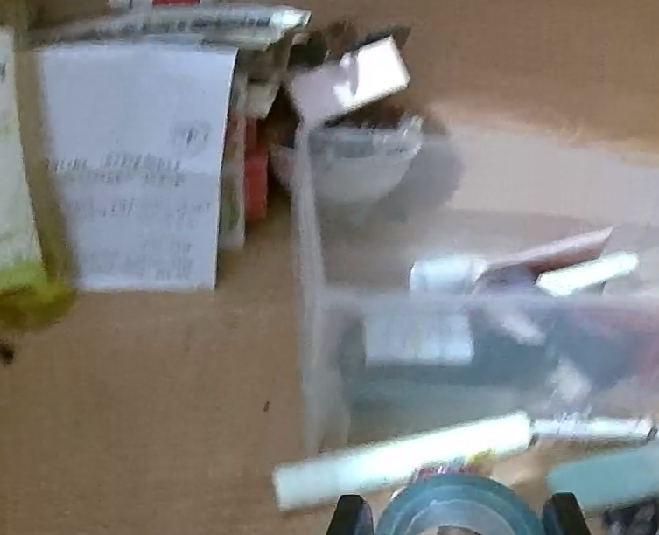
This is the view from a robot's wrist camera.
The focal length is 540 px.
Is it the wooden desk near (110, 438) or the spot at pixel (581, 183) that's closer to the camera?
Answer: The wooden desk near (110, 438).
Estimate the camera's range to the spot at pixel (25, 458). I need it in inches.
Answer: 7.9 inches.
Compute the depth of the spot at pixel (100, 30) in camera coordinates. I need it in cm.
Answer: 26.5 centimeters.
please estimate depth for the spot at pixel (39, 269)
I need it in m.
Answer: 0.261 meters.
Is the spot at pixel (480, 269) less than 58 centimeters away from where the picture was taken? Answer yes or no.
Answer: Yes.
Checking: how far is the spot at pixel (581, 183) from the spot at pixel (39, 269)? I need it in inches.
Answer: 13.0 inches.
